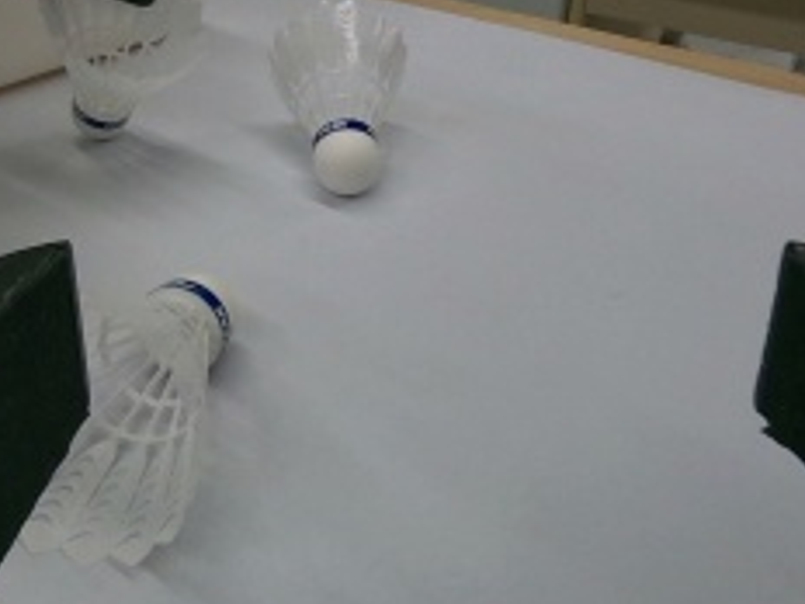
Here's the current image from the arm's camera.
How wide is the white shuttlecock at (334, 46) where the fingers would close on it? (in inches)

1.8 in

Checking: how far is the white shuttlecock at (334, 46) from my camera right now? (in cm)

30.7 cm

